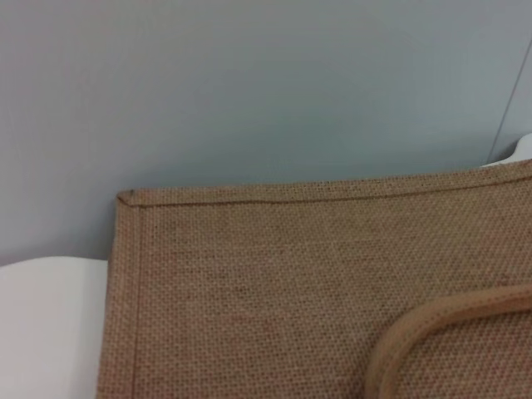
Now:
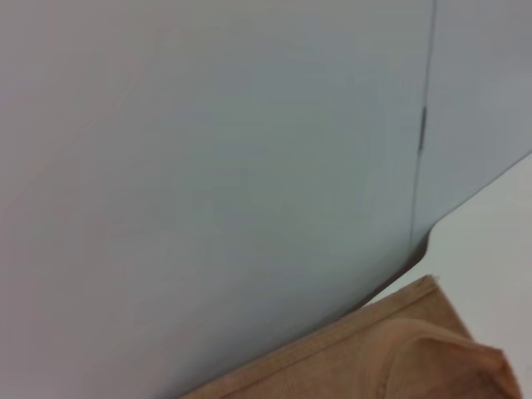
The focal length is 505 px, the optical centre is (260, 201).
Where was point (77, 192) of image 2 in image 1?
out of view
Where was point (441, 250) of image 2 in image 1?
out of view
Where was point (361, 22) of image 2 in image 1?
out of view
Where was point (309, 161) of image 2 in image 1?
out of view
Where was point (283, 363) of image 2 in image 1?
[330, 196]
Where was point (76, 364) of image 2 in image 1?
[73, 92]
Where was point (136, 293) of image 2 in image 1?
[175, 22]
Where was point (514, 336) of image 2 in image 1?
out of view
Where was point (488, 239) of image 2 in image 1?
out of view
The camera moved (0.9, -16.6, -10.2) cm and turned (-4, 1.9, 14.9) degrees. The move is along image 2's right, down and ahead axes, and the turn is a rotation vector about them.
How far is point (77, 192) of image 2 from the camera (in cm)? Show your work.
Same point in image 1: out of view, so can't triangulate
Estimated depth ≈ 30.1 cm
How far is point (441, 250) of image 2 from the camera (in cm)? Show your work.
Same point in image 1: out of view, so can't triangulate
Estimated depth ≈ 51.8 cm
